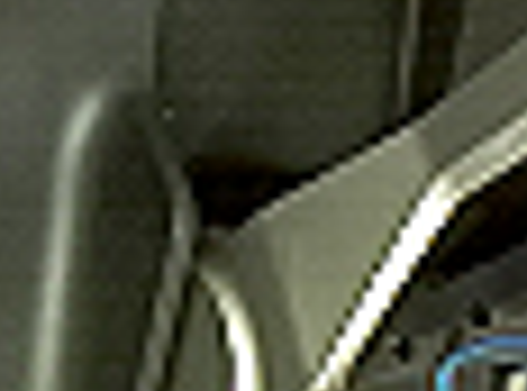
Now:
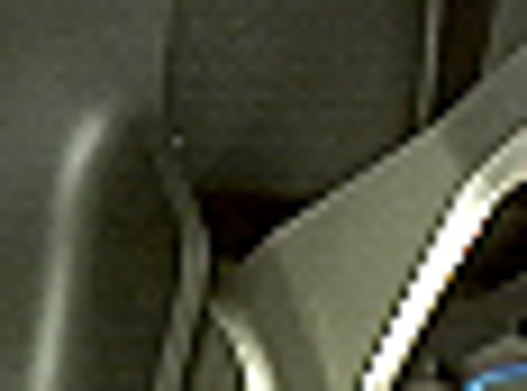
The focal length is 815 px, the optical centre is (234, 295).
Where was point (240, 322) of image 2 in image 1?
[226, 286]
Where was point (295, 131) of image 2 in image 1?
[281, 105]
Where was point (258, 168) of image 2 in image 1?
[246, 139]
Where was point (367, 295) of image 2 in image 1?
[333, 261]
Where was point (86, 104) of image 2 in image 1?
[85, 85]
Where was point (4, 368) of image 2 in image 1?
[13, 323]
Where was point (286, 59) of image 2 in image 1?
[273, 37]
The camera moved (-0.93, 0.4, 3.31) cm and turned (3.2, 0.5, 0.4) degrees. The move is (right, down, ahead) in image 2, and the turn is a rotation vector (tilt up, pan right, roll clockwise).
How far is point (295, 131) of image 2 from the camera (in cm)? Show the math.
In image 1: (281, 105)
Lens distortion: small
Without the rotation = (281, 105) rotated by (-3.2, -0.5, -0.4) degrees = (272, 152)
Shift in x = 272 - 295 = -23 px
Pixels from centre = 272 - 234 = 38 px
Depth = (focal length × move right - pixels from centre × move ahead) / shift = (815 × (-0.93) - 38 × 3.31) / (-23) = (-757.95 - 125.78) / (-23) = -883.73 / (-23) = 38.4 cm
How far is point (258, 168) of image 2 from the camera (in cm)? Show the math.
In image 1: (246, 139)
Lens distortion: small
Without the rotation = (246, 139) rotated by (-3.2, -0.5, -0.4) degrees = (238, 186)
Shift in x = 238 - 258 = -20 px
Pixels from centre = 238 - 234 = 4 px
Depth = (focal length × move right - pixels from centre × move ahead) / shift = (815 × (-0.93) - 4 × 3.31) / (-20) = (-757.95 - 13.24) / (-20) = -771.19 / (-20) = 38.6 cm
